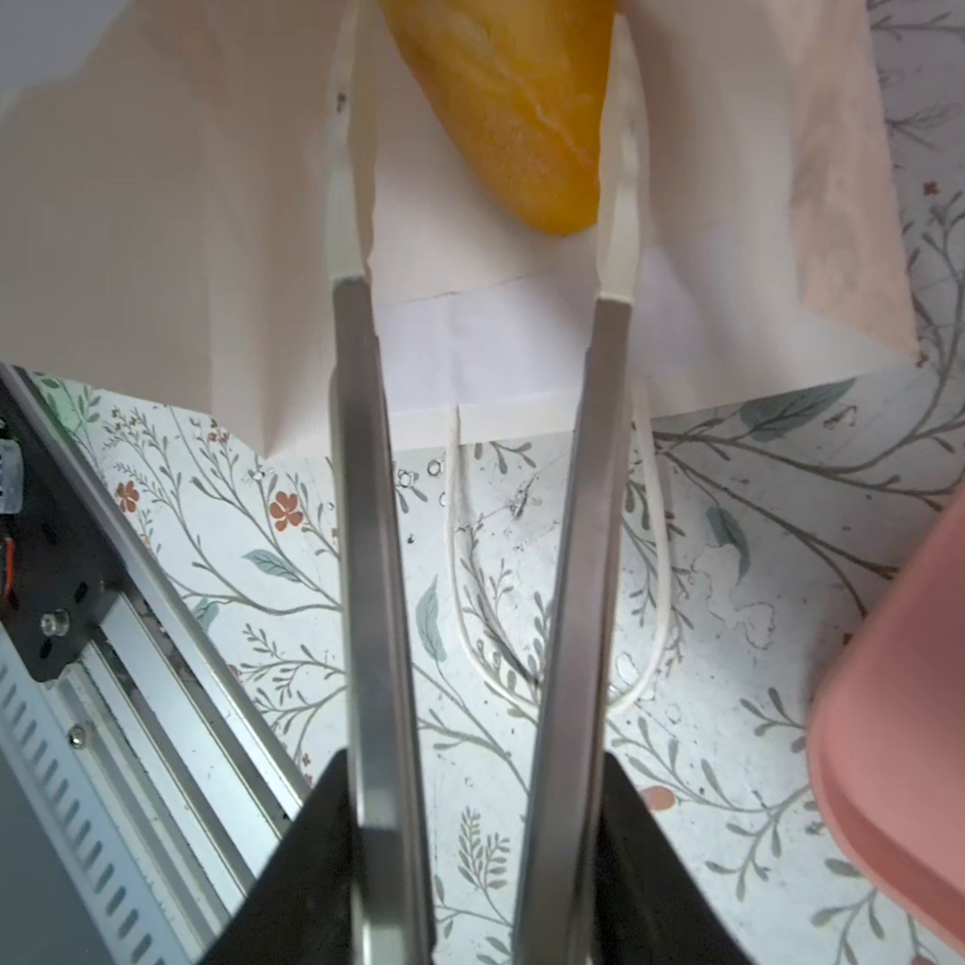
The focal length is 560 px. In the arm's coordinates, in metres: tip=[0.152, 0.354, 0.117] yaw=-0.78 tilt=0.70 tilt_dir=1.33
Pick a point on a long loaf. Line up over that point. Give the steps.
Long loaf: at (506, 90)
Spot straight below the gripper: (472, 784)
Error right in the picture ≈ -0.004 m
Error up in the picture ≈ 0.146 m
Picture right, in the arm's axes = (cos(yaw), sin(yaw)) = (cos(-0.78), sin(-0.78)) = (0.711, -0.703)
Picture up, in the arm's axes = (-sin(yaw), cos(yaw)) = (0.703, 0.711)
Move = error right · picture right + error up · picture up = -0.004 · (0.711, -0.703) + 0.146 · (0.703, 0.711) = (0.100, 0.107) m
Goal = tip + move = (0.152, 0.354) + (0.100, 0.107) = (0.252, 0.461) m
Length of the move = √(0.100² + 0.107²) = 0.146 m
Lined up to begin with (within 0.02 m)? 0.146 ≥ 0.02, so no
